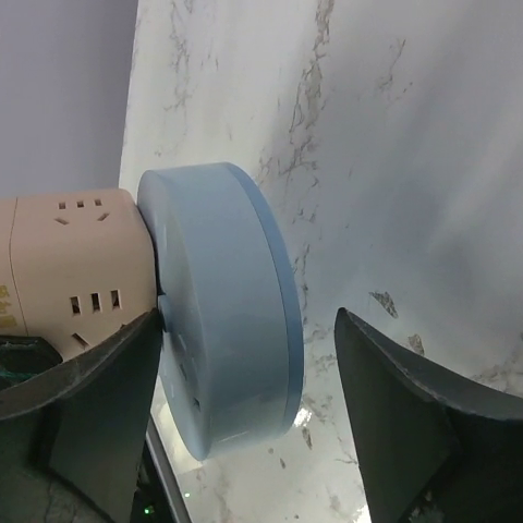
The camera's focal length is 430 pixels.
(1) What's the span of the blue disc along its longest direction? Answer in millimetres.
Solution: 86
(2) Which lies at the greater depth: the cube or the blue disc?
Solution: cube
